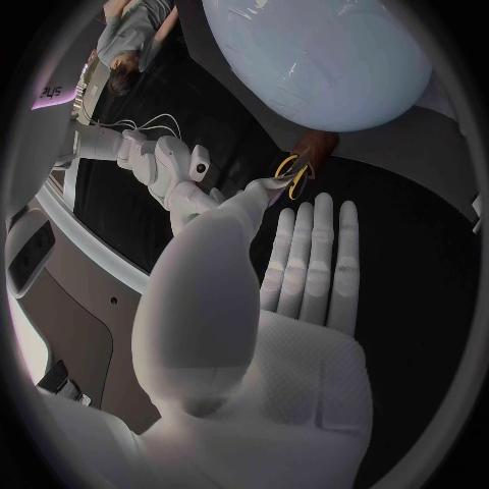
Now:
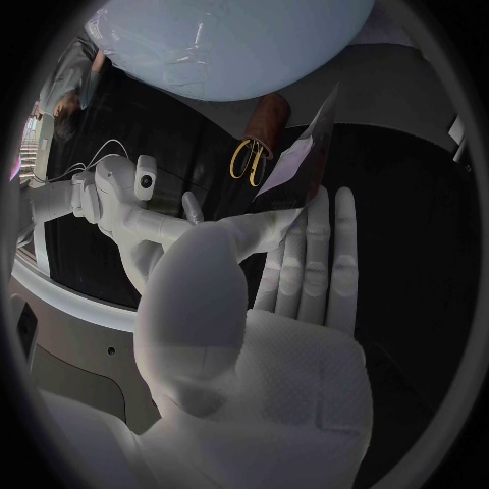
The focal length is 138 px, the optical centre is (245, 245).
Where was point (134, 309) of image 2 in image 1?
[147, 273]
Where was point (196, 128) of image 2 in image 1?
[242, 126]
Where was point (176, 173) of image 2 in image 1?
[215, 162]
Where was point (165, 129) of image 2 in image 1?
[213, 118]
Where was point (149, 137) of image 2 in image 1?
[197, 119]
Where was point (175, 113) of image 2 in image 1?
[226, 106]
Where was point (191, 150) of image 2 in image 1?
[233, 145]
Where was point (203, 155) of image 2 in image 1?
[244, 154]
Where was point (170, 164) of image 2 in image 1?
[211, 152]
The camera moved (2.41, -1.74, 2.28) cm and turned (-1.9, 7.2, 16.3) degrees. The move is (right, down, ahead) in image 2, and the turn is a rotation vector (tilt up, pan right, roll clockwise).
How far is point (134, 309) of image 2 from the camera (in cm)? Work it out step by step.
Match in image 1: (147, 273)
Lens distortion: too large to triangulate
Estimated depth: about 111.6 cm
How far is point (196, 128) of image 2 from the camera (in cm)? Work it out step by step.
Match in image 1: (242, 126)
Lens distortion: too large to triangulate
Estimated depth: about 86.6 cm
